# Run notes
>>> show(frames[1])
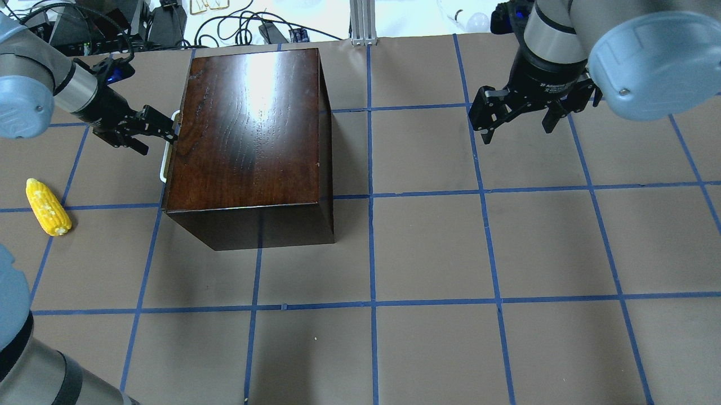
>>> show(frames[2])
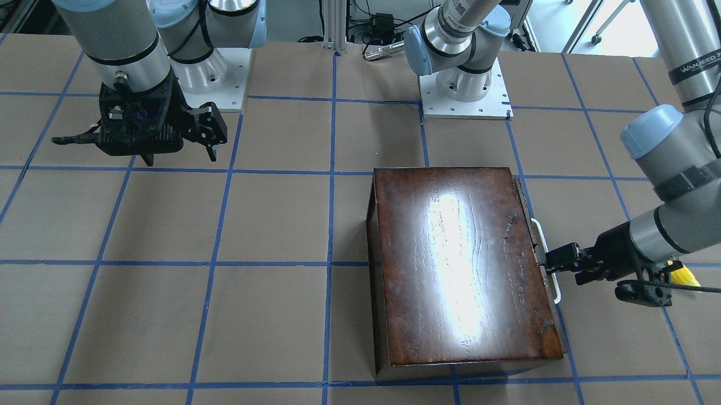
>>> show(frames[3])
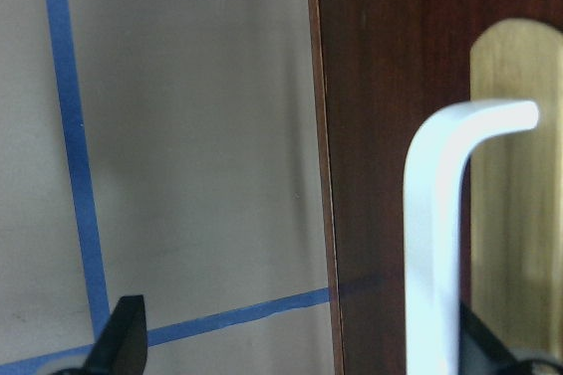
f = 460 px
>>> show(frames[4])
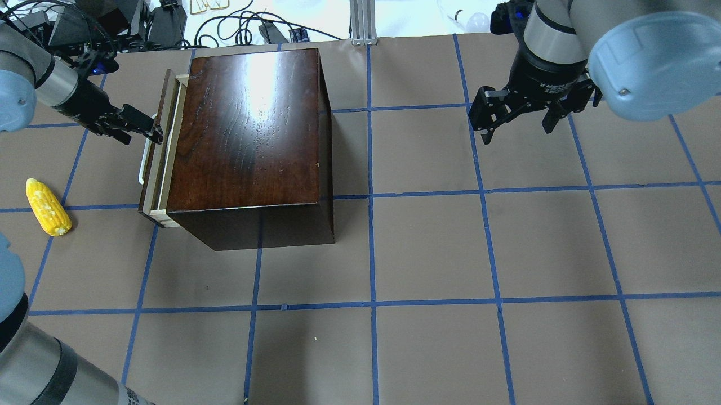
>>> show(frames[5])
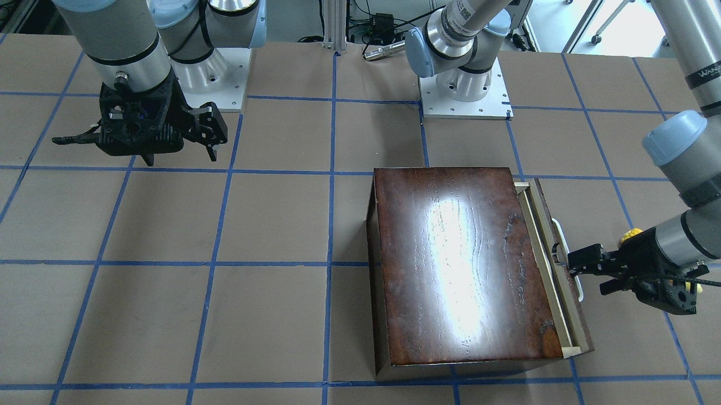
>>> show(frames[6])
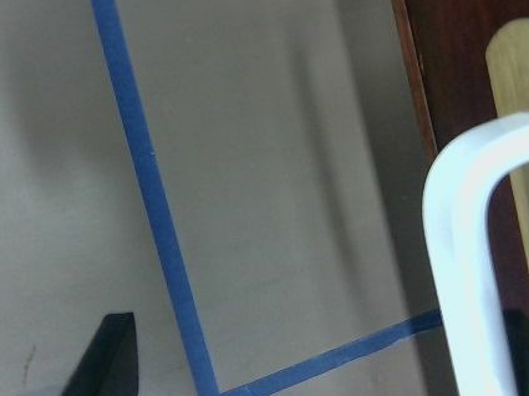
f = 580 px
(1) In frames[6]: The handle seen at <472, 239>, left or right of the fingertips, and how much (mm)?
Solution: 36 mm right
